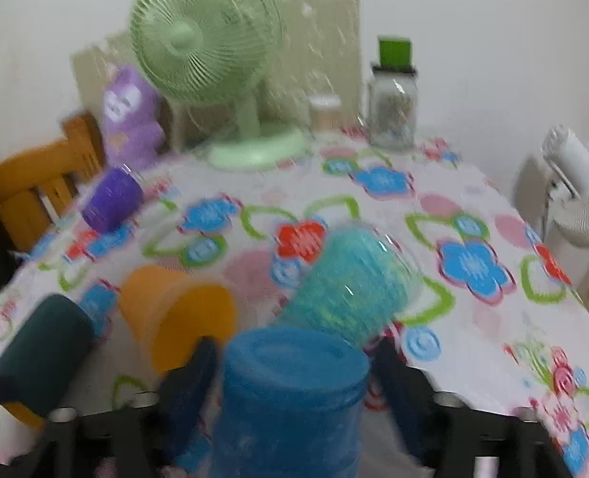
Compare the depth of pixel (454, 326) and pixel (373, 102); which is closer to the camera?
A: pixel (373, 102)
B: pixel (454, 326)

B

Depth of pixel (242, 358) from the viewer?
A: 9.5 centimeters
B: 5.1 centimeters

A

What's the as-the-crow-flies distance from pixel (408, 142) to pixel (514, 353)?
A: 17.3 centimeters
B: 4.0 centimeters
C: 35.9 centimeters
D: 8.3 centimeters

C

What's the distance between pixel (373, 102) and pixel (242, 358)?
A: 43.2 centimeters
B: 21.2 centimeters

A

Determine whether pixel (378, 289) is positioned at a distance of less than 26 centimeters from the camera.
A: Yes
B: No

A

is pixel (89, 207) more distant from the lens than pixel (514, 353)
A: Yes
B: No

A

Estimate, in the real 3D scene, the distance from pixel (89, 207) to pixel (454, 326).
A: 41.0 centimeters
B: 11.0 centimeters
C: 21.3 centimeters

A

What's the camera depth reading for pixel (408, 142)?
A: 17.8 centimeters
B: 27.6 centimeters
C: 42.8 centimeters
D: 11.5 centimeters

C

